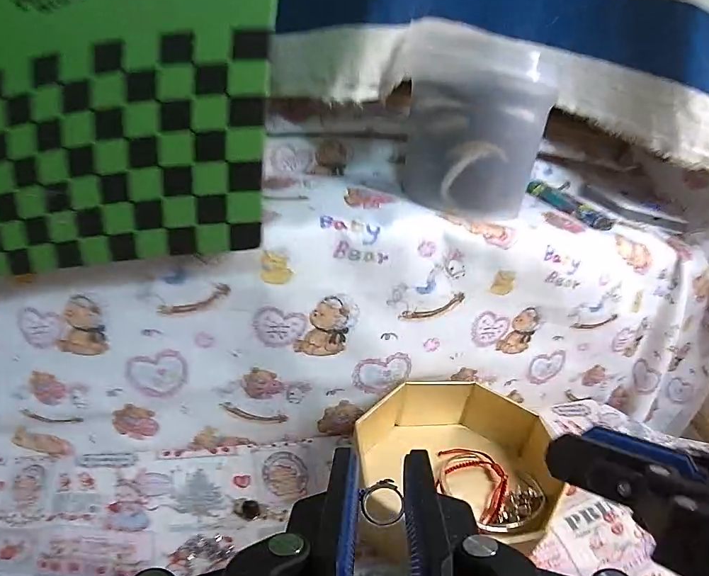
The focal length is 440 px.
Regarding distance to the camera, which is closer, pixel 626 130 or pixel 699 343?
pixel 626 130

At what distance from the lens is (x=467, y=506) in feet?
0.286

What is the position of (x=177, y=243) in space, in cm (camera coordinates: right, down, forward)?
(-7.3, -2.0, 17.0)

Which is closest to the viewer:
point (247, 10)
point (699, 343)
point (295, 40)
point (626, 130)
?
point (247, 10)

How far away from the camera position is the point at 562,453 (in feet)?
0.454

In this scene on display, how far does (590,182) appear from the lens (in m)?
0.346

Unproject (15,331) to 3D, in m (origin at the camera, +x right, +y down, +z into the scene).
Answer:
(-0.182, 0.015, 0.181)

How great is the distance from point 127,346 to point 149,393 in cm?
3.4

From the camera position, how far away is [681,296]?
0.914ft

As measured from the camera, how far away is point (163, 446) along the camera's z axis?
24.4 cm

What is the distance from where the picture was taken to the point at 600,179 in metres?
0.350

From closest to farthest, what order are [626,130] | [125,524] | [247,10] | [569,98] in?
[247,10] → [125,524] → [626,130] → [569,98]

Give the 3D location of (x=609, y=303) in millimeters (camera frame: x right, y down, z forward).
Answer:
(178, 6, 268)

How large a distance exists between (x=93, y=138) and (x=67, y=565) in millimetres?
206

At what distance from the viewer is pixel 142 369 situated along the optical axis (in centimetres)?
21.6

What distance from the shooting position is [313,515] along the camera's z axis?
0.086 metres

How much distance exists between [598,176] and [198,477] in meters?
0.407

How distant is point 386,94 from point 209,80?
4.99 inches

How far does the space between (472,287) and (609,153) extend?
259 mm

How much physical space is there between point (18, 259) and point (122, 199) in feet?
0.193

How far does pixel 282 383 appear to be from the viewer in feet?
0.801

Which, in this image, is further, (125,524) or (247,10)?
(125,524)

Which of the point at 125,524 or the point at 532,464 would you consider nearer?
the point at 125,524
